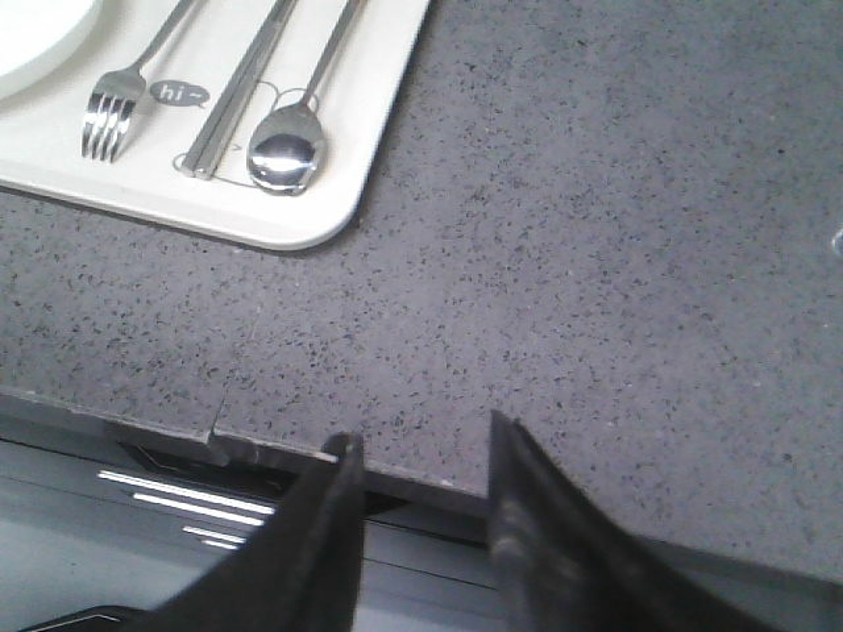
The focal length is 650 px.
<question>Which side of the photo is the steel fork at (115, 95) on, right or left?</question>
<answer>Left.</answer>
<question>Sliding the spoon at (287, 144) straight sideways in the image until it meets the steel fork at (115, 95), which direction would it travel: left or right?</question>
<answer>Left.</answer>
